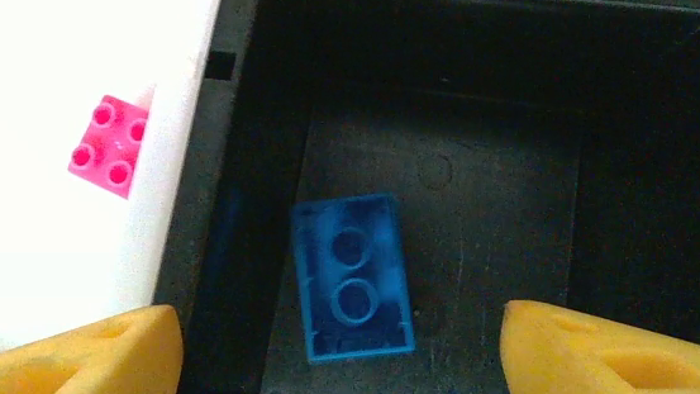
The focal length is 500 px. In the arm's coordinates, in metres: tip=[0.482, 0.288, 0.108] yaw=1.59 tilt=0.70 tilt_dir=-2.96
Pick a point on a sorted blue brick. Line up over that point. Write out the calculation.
Sorted blue brick: at (351, 274)
Where the gripper would land: (367, 305)
Gap right in the image ≈ -0.005 m
Gap up in the image ≈ 0.009 m
Image right, in the arm's axes = (cos(yaw), sin(yaw)) = (cos(1.59), sin(1.59)) = (-0.019, 1.000)
Image up, in the arm's axes = (-sin(yaw), cos(yaw)) = (-1.000, -0.019)
Move = gap right × image right + gap up × image up = -0.005 × (-0.019, 1.000) + 0.009 × (-1.000, -0.019) = (-0.009, -0.005) m
Goal = tip + move = (0.482, 0.288) + (-0.009, -0.005) = (0.473, 0.283) m
Length of the move = √((-0.009)² + (-0.005)²) = 0.010 m
Lined up before the move (within 0.02 m)? 0.010 < 0.02, so yes
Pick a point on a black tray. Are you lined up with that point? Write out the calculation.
Black tray: at (231, 90)
Where the gripper would land: (367, 305)
Gap right in the image ≈ -0.025 m
Gap up in the image ≈ 0.050 m
Image right, in the arm's axes = (cos(yaw), sin(yaw)) = (cos(1.59), sin(1.59)) = (-0.019, 1.000)
Image up, in the arm's axes = (-sin(yaw), cos(yaw)) = (-1.000, -0.019)
Move = gap right × image right + gap up × image up = -0.025 × (-0.019, 1.000) + 0.050 × (-1.000, -0.019) = (-0.050, -0.026) m
Goal = tip + move = (0.482, 0.288) + (-0.050, -0.026) = (0.432, 0.262) m
Length of the move = √((-0.050)² + (-0.026)²) = 0.056 m
Lined up (within 0.02 m)? 0.056 ≥ 0.02, so no
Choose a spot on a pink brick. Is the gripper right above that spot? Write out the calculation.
Pink brick: at (110, 143)
Where the gripper would land: (367, 305)
Gap right in the image ≈ -0.090 m
Gap up in the image ≈ 0.056 m
Image right, in the arm's axes = (cos(yaw), sin(yaw)) = (cos(1.59), sin(1.59)) = (-0.019, 1.000)
Image up, in the arm's axes = (-sin(yaw), cos(yaw)) = (-1.000, -0.019)
Move = gap right × image right + gap up × image up = -0.090 × (-0.019, 1.000) + 0.056 × (-1.000, -0.019) = (-0.054, -0.091) m
Goal = tip + move = (0.482, 0.288) + (-0.054, -0.091) = (0.428, 0.197) m
Length of the move = √((-0.054)² + (-0.091)²) = 0.106 m
Lined up (within 0.02 m)? 0.106 ≥ 0.02, so no
